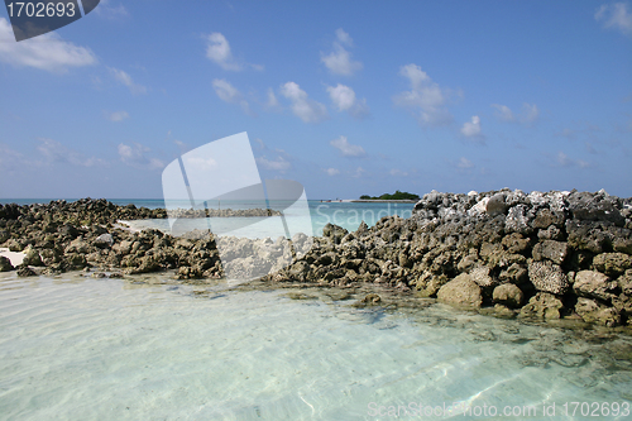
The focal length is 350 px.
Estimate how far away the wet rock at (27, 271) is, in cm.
713.5
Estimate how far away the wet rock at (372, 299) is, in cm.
562.9
